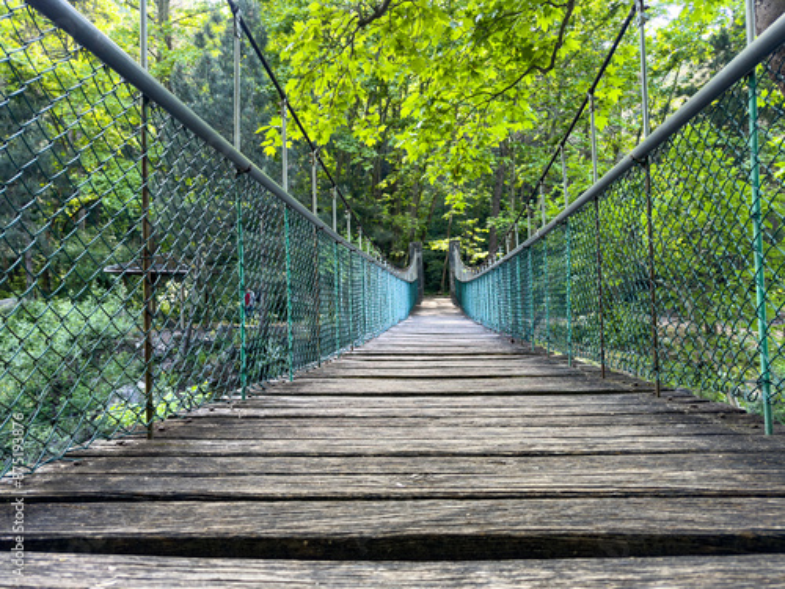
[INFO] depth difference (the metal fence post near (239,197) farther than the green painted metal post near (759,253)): 0.50 metres
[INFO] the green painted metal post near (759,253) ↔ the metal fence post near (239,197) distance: 1.52 metres
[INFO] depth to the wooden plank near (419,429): 1.59 metres
